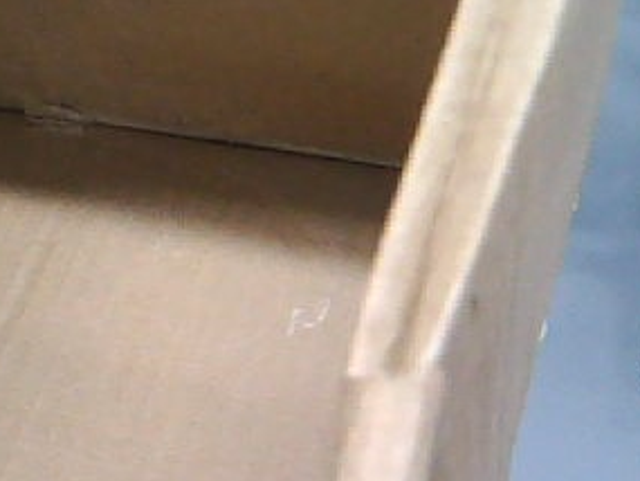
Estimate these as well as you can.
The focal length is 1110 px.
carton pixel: [1, 297]
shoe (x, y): shoe not found
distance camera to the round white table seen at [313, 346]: no round white table in view
